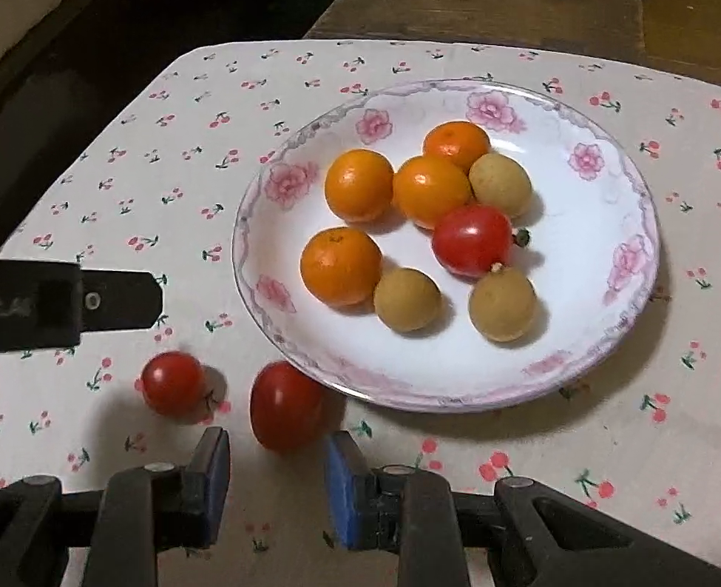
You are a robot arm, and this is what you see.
(1) please estimate depth for the flowered white plate located at (632,252)
Solution: 20.9 centimeters
(2) I'd like the distance from the camera to the larger oval red tomato located at (286,406).
Solution: 20.3 centimeters
(3) Camera-to-pixel (183,369) range?
Solution: 22.4 centimeters
